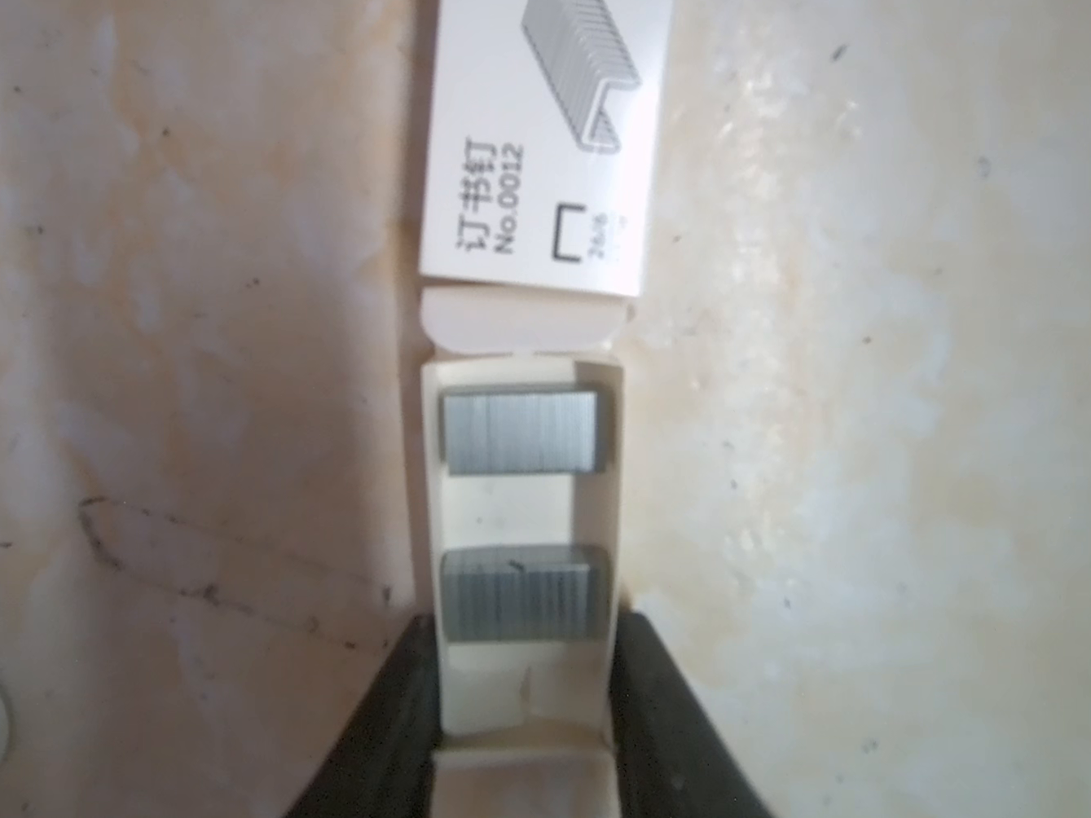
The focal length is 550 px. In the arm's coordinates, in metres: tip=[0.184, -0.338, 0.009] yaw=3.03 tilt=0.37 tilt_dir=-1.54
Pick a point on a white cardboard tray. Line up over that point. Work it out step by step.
White cardboard tray: at (521, 512)
Where the gripper would land: (522, 652)
Gap right in the picture ~ 0.000 m
Gap up in the picture ~ 0.024 m
Picture right, in the arm's axes = (cos(yaw), sin(yaw)) = (cos(3.03), sin(3.03)) = (-0.994, 0.111)
Picture up, in the arm's axes = (-sin(yaw), cos(yaw)) = (-0.111, -0.994)
Move = gap right * picture right + gap up * picture up = 0.000 * (-0.994, 0.111) + 0.024 * (-0.111, -0.994) = (-0.003, -0.024) m
Target = tip + move = (0.184, -0.338) + (-0.003, -0.024) = (0.181, -0.362) m
Distance to move = sqrt((-0.003)**2 + (-0.024)**2) = 0.024 m
Already lined up (within 0.02 m)? 0.024 >= 0.02, so no
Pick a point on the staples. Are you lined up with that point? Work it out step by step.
Staples: at (521, 430)
Where the gripper would land: (522, 652)
Gap right in the picture ~ 0.001 m
Gap up in the picture ~ 0.038 m
Picture right, in the arm's axes = (cos(yaw), sin(yaw)) = (cos(3.03), sin(3.03)) = (-0.994, 0.111)
Picture up, in the arm's axes = (-sin(yaw), cos(yaw)) = (-0.111, -0.994)
Move = gap right * picture right + gap up * picture up = 0.001 * (-0.994, 0.111) + 0.038 * (-0.111, -0.994) = (-0.005, -0.038) m
Target = tip + move = (0.184, -0.338) + (-0.005, -0.038) = (0.179, -0.376) m
Distance to move = sqrt((-0.005)**2 + (-0.038)**2) = 0.038 m
Lined up (within 0.02 m)? 0.038 >= 0.02, so no
